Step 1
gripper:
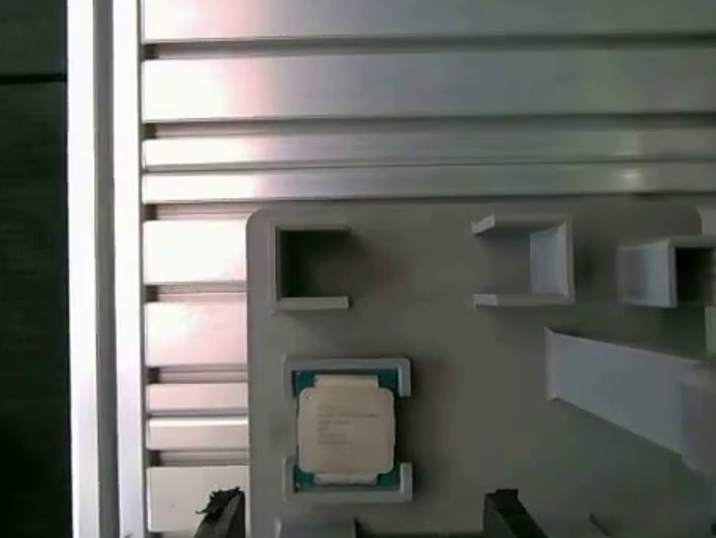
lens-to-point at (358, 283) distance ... 0.297 metres
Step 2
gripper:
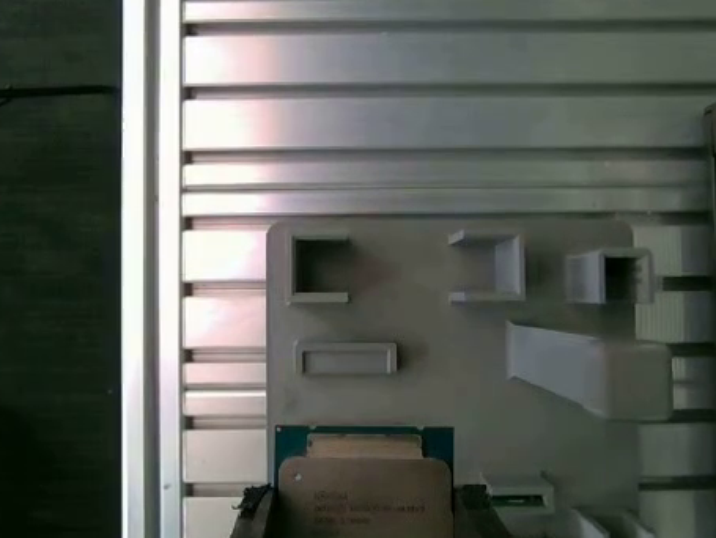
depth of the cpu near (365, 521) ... 0.148 metres
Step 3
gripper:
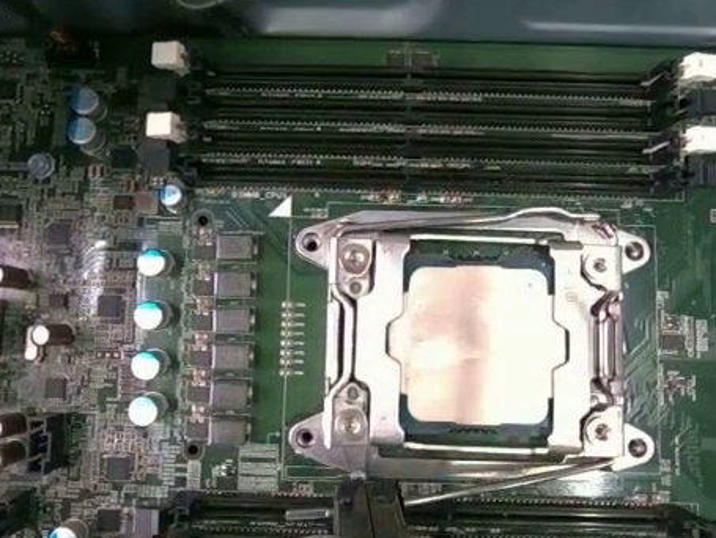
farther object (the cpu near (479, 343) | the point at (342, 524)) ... the cpu near (479, 343)
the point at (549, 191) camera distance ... 0.184 metres
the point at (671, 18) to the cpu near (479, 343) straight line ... 0.107 metres
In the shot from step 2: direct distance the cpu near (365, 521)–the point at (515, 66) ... 0.313 metres
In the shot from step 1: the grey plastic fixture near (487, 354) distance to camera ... 0.299 metres
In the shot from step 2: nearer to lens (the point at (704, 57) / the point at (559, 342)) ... the point at (559, 342)
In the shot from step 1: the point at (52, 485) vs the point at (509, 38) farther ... the point at (52, 485)
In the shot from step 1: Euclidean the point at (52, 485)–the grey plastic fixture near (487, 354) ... 1.080 metres
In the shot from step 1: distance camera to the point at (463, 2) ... 0.309 metres
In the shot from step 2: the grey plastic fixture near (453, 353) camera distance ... 0.368 metres
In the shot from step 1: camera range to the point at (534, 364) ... 0.300 metres
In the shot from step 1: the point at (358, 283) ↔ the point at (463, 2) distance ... 0.149 metres
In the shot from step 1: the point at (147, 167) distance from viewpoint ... 0.302 metres
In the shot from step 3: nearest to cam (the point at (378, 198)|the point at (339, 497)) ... the point at (339, 497)
